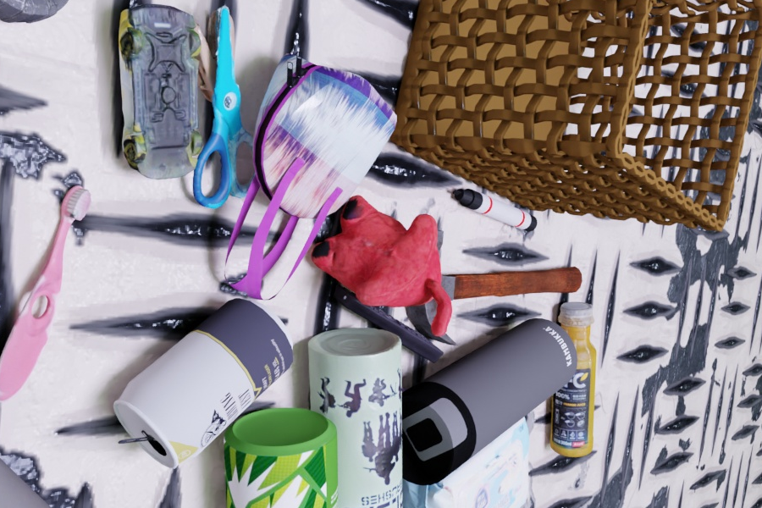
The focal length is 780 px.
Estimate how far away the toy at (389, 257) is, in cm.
62.8
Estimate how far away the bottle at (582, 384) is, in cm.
94.7
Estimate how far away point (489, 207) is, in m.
0.785
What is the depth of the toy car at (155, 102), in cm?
48.4
